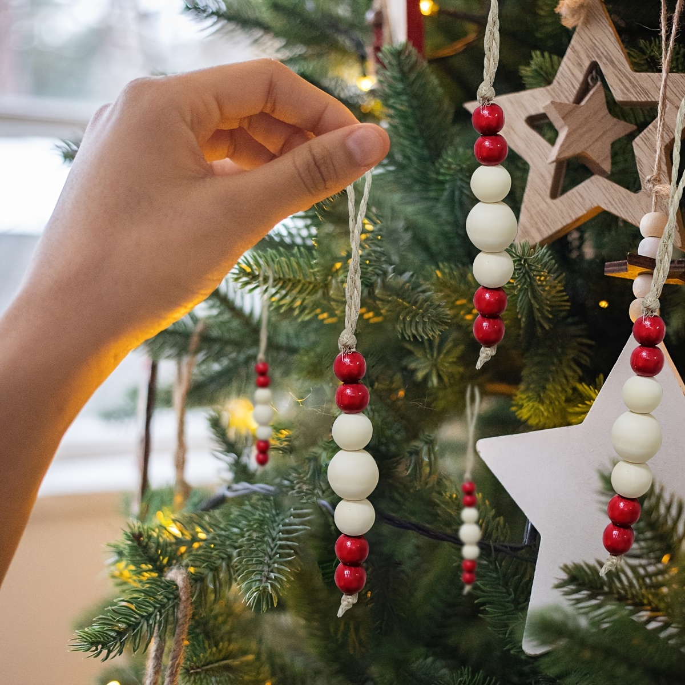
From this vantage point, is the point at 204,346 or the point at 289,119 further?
the point at 204,346

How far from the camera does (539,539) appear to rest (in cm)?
52

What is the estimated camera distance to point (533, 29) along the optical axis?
2.01 ft

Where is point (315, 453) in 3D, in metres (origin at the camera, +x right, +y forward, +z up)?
(-0.02, 0.54, -0.10)

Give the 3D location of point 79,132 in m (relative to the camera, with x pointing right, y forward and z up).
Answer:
(-0.53, 1.24, 0.43)

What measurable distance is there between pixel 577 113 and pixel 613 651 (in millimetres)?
371

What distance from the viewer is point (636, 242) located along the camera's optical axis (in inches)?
20.4

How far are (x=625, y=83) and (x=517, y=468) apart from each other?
0.99 ft

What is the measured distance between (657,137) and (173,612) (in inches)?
19.3

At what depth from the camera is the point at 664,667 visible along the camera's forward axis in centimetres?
34

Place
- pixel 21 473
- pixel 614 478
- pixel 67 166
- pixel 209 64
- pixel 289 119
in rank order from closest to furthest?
1. pixel 614 478
2. pixel 21 473
3. pixel 289 119
4. pixel 67 166
5. pixel 209 64

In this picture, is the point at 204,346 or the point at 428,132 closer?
the point at 428,132

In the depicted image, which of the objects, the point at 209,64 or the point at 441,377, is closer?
the point at 441,377

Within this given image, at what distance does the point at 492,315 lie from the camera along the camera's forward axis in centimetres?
35

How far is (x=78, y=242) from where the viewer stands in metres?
0.42

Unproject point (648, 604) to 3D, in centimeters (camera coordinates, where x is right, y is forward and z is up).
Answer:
(18, 36, -15)

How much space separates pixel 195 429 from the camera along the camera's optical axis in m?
1.42

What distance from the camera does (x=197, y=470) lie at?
52.2 inches

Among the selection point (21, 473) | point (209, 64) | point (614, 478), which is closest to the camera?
point (614, 478)

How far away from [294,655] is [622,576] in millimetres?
273

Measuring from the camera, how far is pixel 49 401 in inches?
16.6

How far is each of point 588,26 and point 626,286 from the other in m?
0.21

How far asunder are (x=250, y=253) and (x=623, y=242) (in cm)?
33
